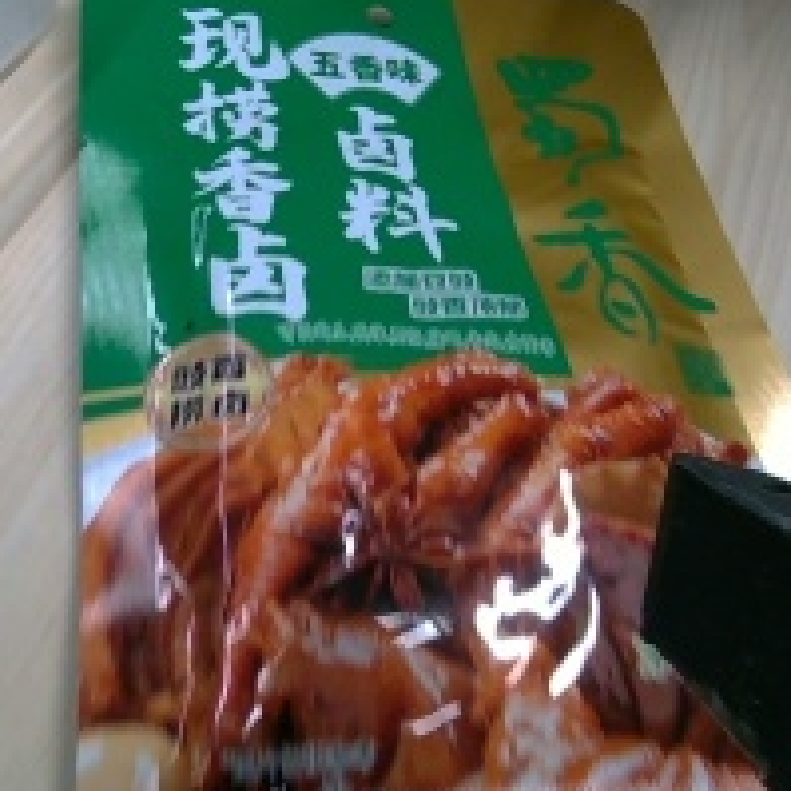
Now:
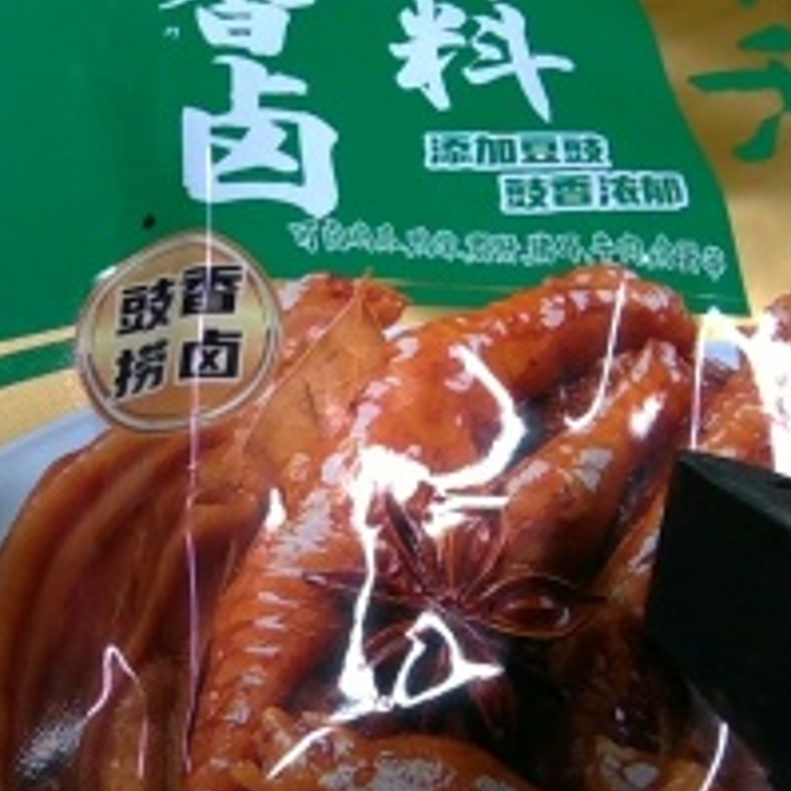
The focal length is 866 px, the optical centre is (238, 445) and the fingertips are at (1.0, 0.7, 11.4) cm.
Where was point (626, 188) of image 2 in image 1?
[488, 305]
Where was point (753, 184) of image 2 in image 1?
[569, 304]
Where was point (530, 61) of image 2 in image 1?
[430, 222]
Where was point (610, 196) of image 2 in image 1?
[478, 309]
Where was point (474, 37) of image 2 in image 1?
[394, 207]
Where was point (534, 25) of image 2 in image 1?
[433, 199]
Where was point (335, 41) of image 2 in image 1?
[304, 212]
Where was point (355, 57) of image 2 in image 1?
[317, 221]
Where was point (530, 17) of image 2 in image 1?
[431, 194]
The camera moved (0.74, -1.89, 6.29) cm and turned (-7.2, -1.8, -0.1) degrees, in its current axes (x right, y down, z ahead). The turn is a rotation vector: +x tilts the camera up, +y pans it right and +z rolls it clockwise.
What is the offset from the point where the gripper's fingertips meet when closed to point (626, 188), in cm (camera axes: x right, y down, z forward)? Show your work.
Same point in image 1: (488, 305)
Lens distortion: small
Without the rotation = (488, 305) rotated by (7.2, 1.8, 0.1) degrees = (526, 189)
Disparity in x = 526 - 626 = -100 px
Pixels from centre = 526 - 238 = 288 px
Depth = (focal length * move right - pixels from centre * move ahead) / disparity = (866 * 0.74 - 288 * 6.29) / (-100) = (640.84 - 1811.52) / (-100) = -1170.68 / (-100) = 11.7 cm
Right of the camera = (x - centre x) * depth / focal length = (626 - 238) * 11.7 / 866 = 5.2 cm
Down from the camera = (y - centre y) * depth / focal length = (188 - 445) * 11.7 / 866 = -3.5 cm
From the fingertips = (right, down, depth) - fingertips = (5.2, -3.5, 11.7) - (1.0, 0.7, 11.4) = (4.2, -4.2, 0.3) cm
Between the fingers? no
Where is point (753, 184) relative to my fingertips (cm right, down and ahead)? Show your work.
Same point in image 1: (569, 304)
Lens distortion: small
Without the rotation = (569, 304) rotated by (7.2, 1.8, 0.1) degrees = (611, 187)
Disparity in x = 611 - 753 = -142 px
Pixels from centre = 611 - 238 = 373 px
Depth = (focal length * move right - pixels from centre * move ahead) / disparity = (866 * 0.74 - 373 * 6.29) / (-142) = (640.84 - 2346.17) / (-142) = -1705.33 / (-142) = 12.0 cm
Right of the camera = (x - centre x) * depth / focal length = (753 - 238) * 12.0 / 866 = 7.1 cm
Down from the camera = (y - centre y) * depth / focal length = (184 - 445) * 12.0 / 866 = -3.6 cm
From the fingertips = (right, down, depth) - fingertips = (7.1, -3.6, 12.0) - (1.0, 0.7, 11.4) = (6.1, -4.3, 0.6) cm
Between the fingers? no
